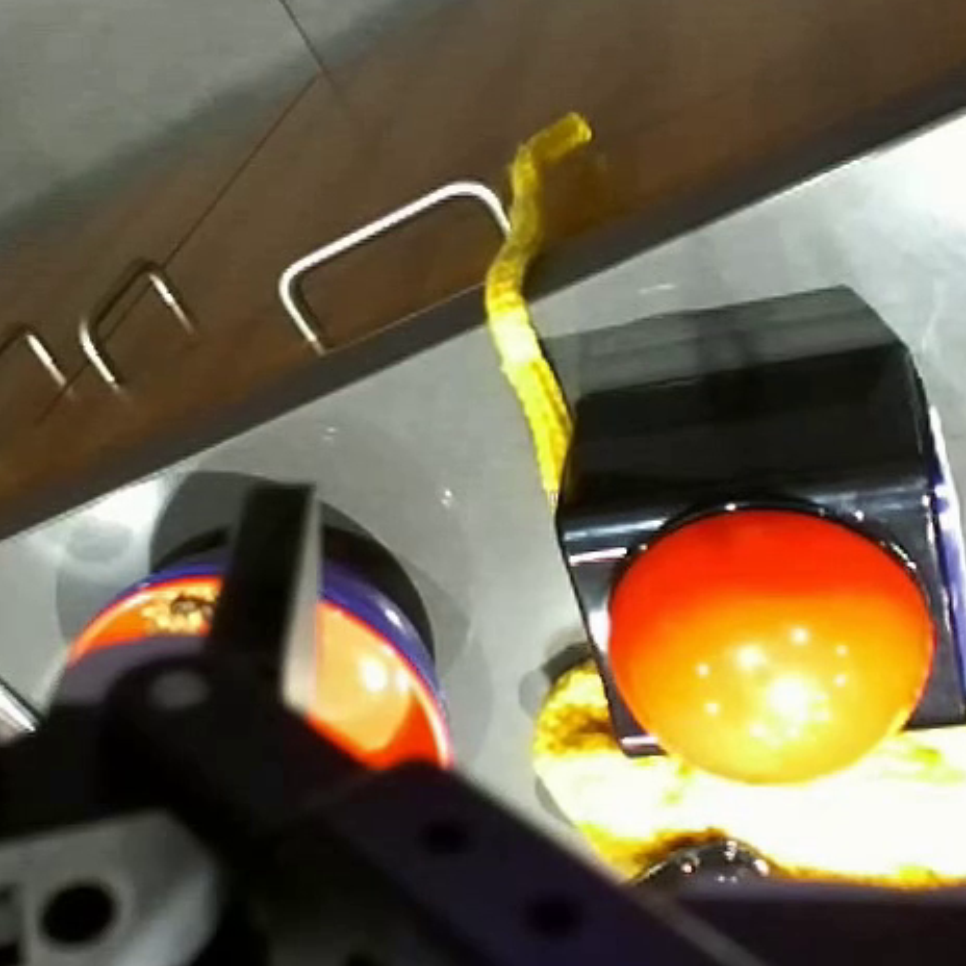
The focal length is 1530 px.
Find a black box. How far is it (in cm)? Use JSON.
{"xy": [731, 409], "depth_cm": 47.3}
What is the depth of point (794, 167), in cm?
47.2
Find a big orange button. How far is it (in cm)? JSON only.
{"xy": [773, 644], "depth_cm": 40.7}
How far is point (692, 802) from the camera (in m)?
0.520
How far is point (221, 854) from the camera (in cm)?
10.3
